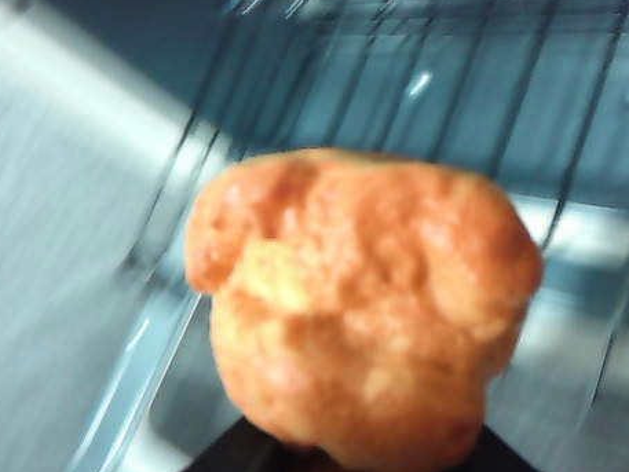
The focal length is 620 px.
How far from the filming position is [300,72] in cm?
34.6

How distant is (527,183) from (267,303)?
7.88 inches

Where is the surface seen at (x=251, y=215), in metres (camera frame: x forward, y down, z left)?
(0.084, -0.003, 0.009)

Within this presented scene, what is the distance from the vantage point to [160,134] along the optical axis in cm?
29.9

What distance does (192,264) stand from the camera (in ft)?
0.29

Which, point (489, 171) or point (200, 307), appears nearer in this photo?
point (489, 171)

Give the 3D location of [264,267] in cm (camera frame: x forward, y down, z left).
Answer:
(8.4, 0.4, 0.7)

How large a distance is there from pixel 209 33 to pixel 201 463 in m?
0.26

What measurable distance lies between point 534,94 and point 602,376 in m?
0.12

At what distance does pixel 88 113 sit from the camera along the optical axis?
11.12 inches

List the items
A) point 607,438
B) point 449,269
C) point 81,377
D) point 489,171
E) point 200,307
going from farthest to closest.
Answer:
point 81,377, point 200,307, point 489,171, point 607,438, point 449,269

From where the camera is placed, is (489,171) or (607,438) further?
(489,171)

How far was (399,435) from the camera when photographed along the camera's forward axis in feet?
0.25

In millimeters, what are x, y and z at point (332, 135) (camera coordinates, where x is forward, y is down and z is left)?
(332, -54, -10)

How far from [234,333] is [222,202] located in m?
0.02

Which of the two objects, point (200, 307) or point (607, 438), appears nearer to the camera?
point (607, 438)

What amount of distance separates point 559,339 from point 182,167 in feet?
0.64

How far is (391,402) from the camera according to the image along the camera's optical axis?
0.08 m

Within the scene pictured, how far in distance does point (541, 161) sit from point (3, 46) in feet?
0.71

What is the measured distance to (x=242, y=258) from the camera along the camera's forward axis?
0.282ft

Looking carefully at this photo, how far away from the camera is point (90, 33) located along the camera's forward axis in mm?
265

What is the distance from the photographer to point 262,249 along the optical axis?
84 millimetres

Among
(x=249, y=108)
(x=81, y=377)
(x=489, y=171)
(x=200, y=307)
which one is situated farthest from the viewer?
(x=81, y=377)
